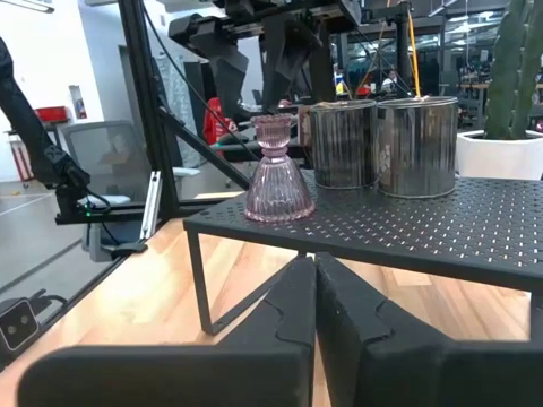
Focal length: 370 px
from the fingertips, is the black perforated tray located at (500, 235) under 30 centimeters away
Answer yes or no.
Yes
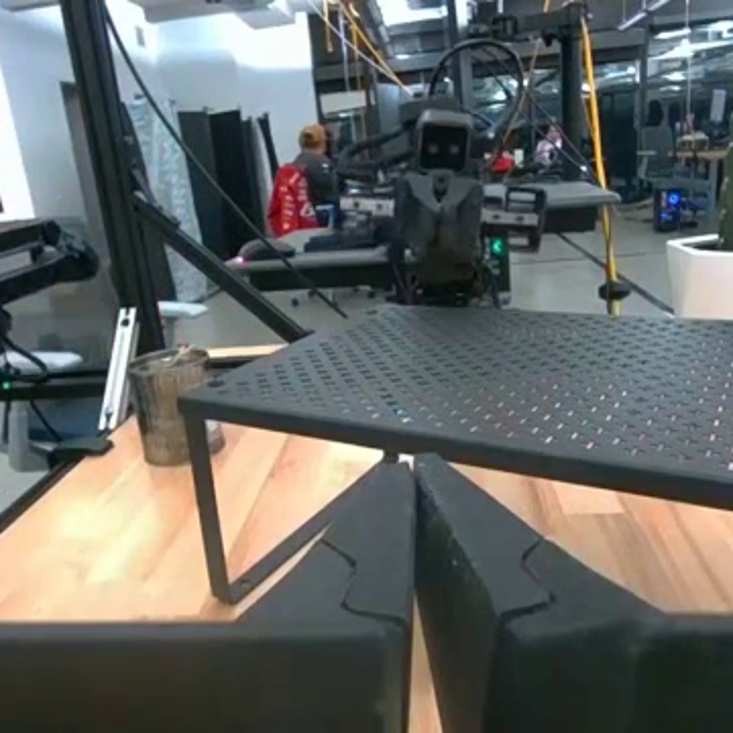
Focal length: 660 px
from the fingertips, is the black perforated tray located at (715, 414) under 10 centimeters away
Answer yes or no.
No
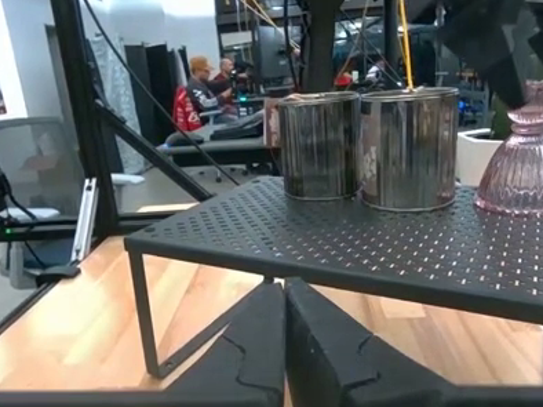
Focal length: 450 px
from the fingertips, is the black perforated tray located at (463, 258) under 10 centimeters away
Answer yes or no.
No
